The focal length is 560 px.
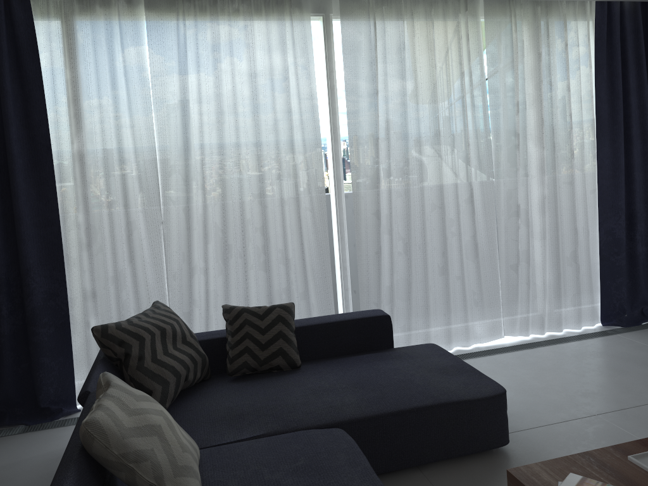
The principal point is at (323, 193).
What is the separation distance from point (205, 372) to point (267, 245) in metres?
1.06

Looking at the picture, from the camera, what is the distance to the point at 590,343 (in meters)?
4.07

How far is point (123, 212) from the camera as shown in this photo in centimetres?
358

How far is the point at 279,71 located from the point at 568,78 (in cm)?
223

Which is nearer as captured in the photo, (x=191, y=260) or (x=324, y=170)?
(x=191, y=260)

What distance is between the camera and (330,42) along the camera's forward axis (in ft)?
13.1

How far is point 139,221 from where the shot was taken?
3.63m

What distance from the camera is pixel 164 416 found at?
1.89 metres

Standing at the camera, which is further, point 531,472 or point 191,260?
point 191,260

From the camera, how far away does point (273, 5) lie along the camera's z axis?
381cm

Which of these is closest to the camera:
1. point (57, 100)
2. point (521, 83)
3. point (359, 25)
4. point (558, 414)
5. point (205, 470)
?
point (205, 470)

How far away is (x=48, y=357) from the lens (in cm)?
341

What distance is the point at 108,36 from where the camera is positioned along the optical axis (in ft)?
11.5

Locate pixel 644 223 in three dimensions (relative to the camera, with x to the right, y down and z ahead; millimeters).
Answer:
(2599, 248, 4532)

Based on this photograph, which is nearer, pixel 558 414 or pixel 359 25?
pixel 558 414

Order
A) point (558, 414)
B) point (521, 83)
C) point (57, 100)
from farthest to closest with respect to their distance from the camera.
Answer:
point (521, 83) → point (57, 100) → point (558, 414)

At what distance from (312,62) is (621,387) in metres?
2.80

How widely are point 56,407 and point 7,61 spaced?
6.91 feet

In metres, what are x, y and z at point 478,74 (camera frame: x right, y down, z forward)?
(1.14, -0.87, 4.14)

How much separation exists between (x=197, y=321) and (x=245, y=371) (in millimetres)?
887

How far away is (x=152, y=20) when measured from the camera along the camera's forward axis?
3.61m

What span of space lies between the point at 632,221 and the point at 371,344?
8.49 feet

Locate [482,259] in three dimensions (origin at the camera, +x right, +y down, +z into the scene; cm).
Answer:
(119, 50, 420)
